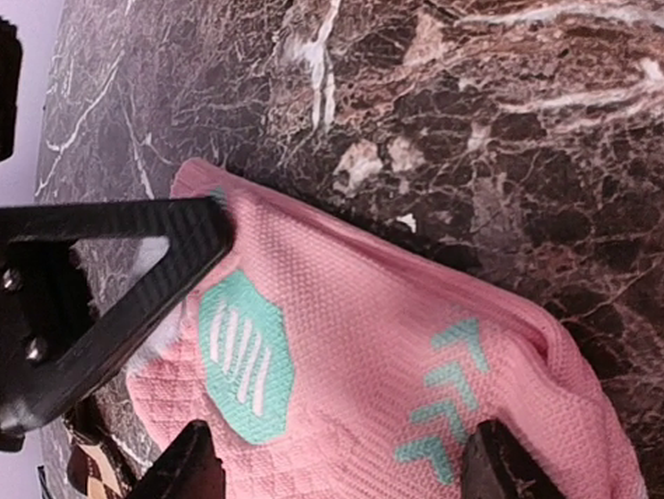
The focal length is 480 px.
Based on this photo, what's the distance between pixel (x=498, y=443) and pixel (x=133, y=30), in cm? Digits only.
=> 29.3
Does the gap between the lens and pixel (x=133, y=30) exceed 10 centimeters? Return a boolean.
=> true
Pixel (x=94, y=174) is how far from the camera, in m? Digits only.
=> 0.291
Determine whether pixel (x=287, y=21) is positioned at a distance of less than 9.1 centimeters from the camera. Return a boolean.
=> false
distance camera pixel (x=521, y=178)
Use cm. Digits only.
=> 9.1
